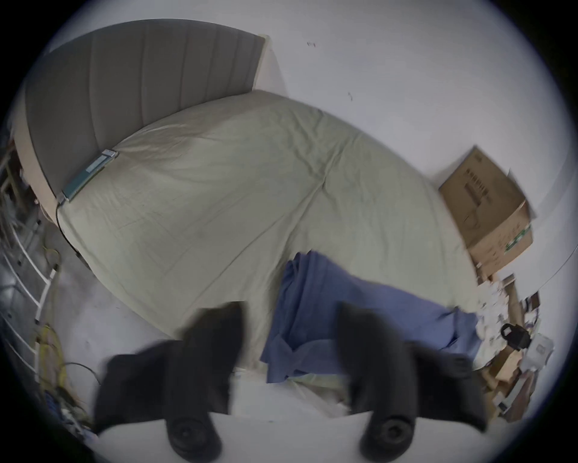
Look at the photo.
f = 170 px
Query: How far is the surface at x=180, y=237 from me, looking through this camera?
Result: Roughly 204 millimetres.
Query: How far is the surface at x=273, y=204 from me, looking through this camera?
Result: Roughly 289 millimetres.
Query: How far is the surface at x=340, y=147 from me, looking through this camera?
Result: Roughly 543 millimetres.
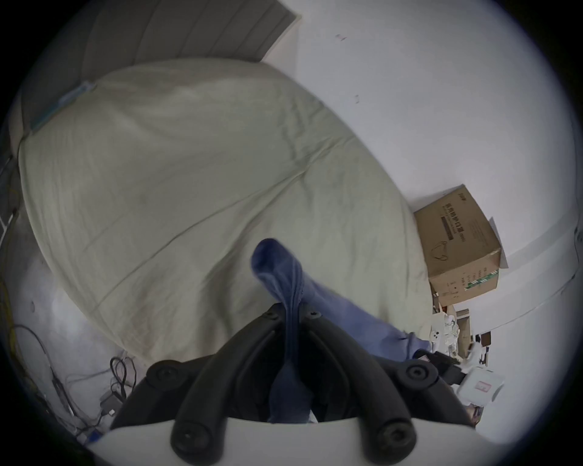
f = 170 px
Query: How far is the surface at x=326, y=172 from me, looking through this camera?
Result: Roughly 398 millimetres.
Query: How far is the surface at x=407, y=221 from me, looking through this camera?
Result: Roughly 849 millimetres.
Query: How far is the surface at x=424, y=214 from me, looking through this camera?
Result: Roughly 1052 millimetres.
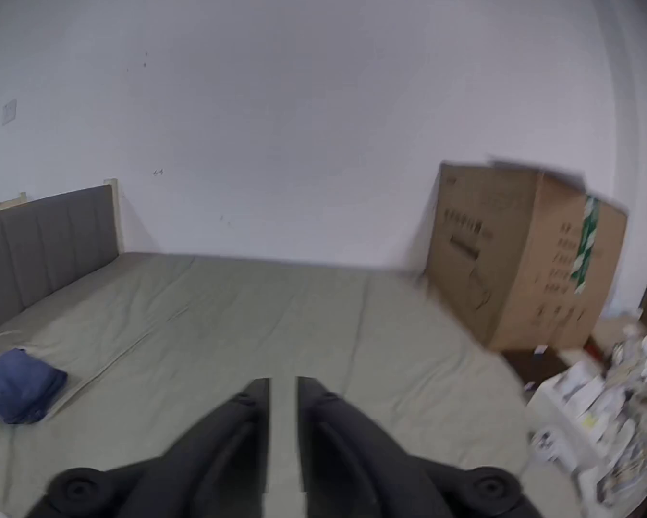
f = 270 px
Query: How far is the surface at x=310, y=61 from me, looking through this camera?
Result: Roughly 928 millimetres.
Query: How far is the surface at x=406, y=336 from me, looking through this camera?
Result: Roughly 715 millimetres.
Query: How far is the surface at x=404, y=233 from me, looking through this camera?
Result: Roughly 1180 millimetres.
